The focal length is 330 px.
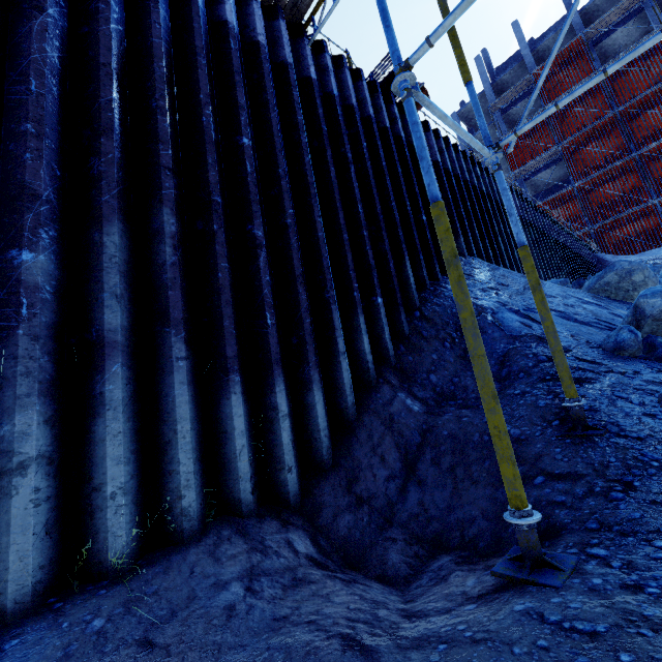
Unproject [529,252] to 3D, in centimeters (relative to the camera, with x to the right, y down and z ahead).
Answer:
(185, -73, 309)

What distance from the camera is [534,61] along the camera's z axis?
107 ft

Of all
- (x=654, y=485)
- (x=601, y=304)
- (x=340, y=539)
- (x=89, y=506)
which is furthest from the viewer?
(x=601, y=304)

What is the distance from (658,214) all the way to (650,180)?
105 inches

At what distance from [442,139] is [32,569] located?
10.6 metres

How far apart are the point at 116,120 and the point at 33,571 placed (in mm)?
3757

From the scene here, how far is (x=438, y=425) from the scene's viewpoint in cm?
371

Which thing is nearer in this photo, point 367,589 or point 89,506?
point 367,589

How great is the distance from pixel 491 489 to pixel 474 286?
14.7ft

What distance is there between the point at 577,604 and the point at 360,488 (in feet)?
7.25

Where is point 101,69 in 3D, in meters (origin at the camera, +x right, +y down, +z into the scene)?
(-2.26, -2.58, 3.27)

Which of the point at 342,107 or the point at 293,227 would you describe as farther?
the point at 342,107

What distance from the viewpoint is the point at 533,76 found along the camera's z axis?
3086cm

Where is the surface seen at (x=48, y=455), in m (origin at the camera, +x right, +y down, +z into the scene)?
(-1.96, 0.86, 2.29)

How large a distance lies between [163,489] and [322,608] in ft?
5.25

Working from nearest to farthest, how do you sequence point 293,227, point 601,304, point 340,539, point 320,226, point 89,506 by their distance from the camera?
point 89,506 < point 340,539 < point 293,227 < point 320,226 < point 601,304

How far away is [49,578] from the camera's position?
2145 mm

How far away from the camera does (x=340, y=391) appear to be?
414 cm

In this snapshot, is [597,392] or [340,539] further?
[597,392]

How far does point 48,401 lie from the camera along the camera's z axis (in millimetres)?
2365

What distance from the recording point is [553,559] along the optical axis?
67.3 inches

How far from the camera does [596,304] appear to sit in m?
6.21

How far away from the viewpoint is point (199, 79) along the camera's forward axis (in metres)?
4.03
